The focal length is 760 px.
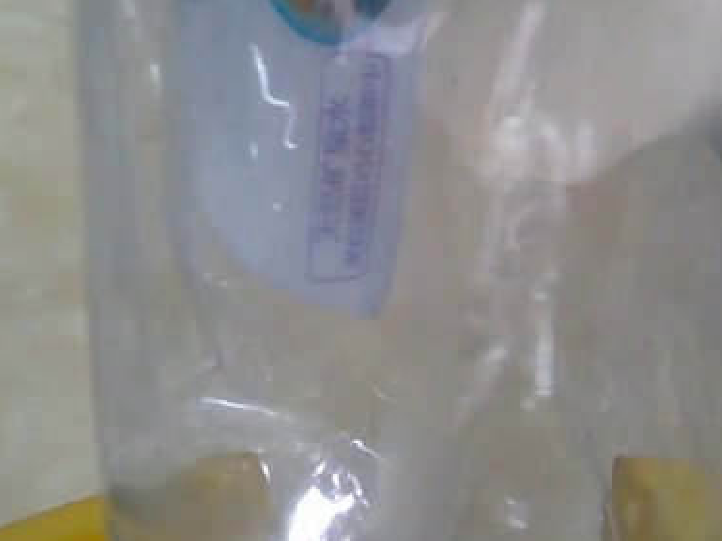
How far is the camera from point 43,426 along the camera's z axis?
28.0 centimetres

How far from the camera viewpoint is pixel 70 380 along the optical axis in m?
0.29

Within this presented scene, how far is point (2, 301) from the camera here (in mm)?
288

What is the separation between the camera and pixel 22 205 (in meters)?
0.30

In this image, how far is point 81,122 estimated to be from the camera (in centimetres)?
33.1

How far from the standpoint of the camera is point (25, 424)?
277 millimetres

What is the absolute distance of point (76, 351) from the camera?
0.969 ft
